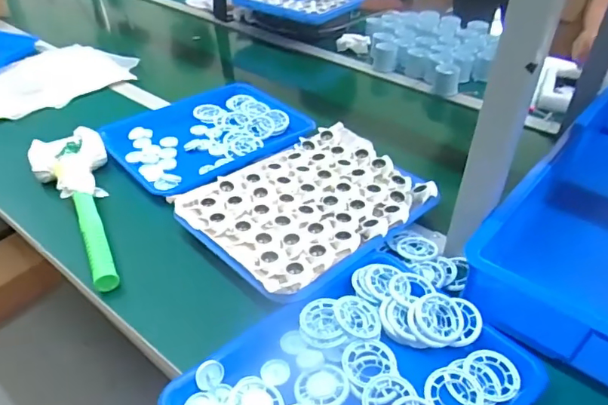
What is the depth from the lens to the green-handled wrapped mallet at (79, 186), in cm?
71.2
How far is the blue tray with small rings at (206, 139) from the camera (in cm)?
90.8
